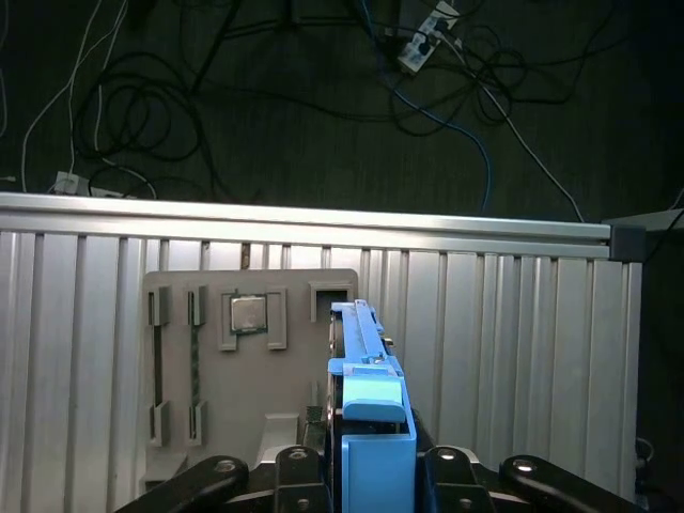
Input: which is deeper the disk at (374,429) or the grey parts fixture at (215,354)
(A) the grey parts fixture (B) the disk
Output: (A)
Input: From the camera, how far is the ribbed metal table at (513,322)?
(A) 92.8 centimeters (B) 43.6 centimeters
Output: (B)
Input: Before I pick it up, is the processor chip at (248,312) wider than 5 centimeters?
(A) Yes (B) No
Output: (B)
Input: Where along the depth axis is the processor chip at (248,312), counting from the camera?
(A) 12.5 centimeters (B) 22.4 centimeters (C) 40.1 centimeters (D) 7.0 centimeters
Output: (C)
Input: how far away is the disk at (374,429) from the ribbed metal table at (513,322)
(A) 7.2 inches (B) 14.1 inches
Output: (B)
